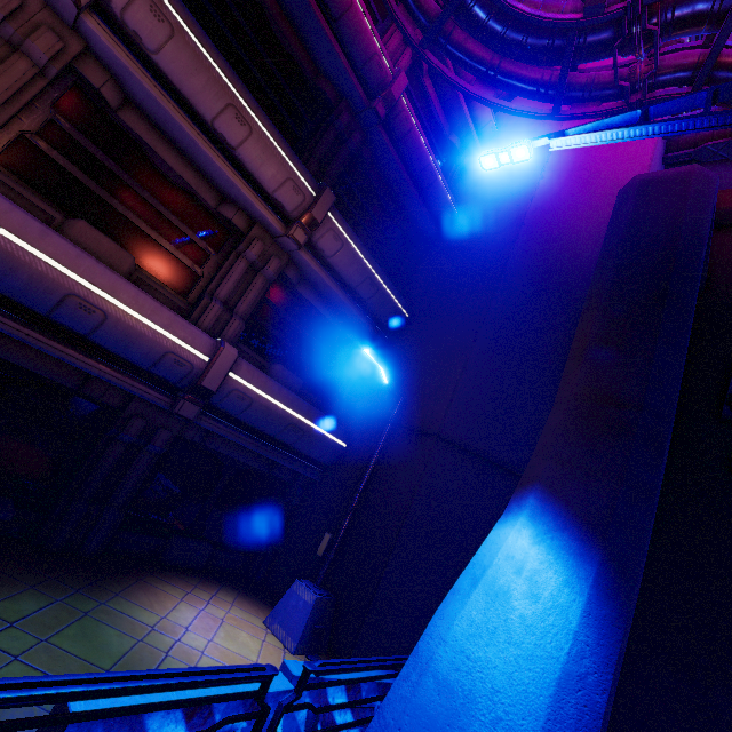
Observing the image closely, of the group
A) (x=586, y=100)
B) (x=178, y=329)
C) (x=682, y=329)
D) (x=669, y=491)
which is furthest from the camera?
(x=586, y=100)

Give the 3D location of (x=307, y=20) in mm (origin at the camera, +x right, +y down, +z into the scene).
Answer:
(-1421, -8345, 8828)

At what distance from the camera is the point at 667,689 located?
20.6ft

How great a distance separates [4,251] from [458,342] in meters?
9.44

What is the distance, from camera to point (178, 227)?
25.8 feet

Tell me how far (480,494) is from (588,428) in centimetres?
429

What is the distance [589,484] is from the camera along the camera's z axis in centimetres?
471

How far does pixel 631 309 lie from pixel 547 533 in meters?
4.01

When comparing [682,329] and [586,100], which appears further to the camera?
[586,100]

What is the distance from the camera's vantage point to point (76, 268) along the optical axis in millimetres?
5758

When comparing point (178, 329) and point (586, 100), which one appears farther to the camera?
point (586, 100)

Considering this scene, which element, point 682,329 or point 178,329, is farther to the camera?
point 178,329

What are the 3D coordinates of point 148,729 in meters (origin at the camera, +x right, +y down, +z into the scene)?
(-1.88, 3.14, 3.16)

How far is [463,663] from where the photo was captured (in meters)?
3.24

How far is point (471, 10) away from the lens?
962 cm

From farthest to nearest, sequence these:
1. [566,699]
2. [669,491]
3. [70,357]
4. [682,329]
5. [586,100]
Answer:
1. [586,100]
2. [669,491]
3. [70,357]
4. [682,329]
5. [566,699]

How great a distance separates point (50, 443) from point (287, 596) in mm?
5559

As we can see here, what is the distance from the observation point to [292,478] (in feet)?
34.8

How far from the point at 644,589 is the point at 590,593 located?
507cm

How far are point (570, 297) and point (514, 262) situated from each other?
1.93 metres

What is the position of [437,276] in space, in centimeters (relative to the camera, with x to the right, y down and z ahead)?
(243, -305, 1245)

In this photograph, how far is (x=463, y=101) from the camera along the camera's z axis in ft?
44.5

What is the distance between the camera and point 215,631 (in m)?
6.55
